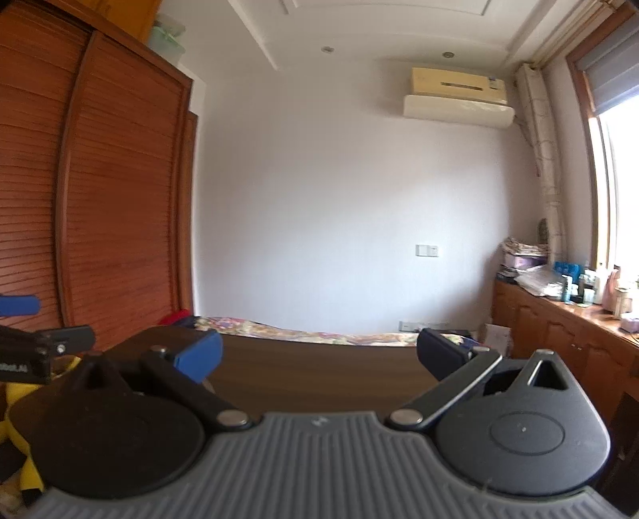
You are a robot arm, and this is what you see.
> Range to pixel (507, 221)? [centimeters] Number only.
193.3
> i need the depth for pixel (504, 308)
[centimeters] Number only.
178.9
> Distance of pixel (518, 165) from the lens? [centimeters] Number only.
185.9
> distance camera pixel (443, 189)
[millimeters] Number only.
2009
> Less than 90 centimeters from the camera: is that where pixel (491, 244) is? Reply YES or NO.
NO
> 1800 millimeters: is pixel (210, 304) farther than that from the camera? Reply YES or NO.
YES
